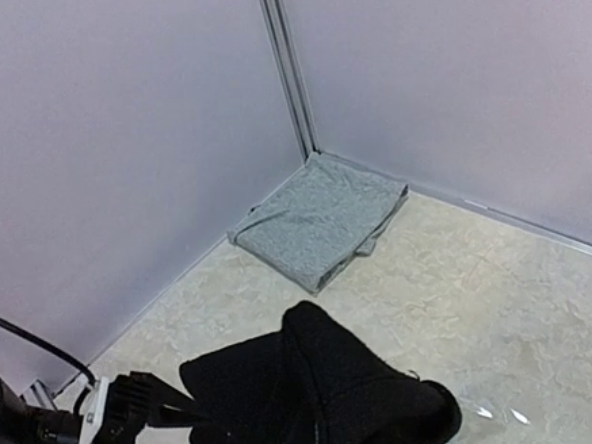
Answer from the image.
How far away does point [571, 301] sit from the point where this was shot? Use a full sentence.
Point [571, 301] has a depth from the camera of 58.4 cm.
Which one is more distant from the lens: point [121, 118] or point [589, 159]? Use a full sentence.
Of point [121, 118] and point [589, 159], the more distant from the viewpoint is point [121, 118].
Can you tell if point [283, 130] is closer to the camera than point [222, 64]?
No
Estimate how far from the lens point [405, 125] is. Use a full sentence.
Along the camera's viewing axis, point [405, 125] is 77.4 cm out.
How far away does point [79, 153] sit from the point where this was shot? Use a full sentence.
Looking through the camera, point [79, 153] is about 63.3 cm away.
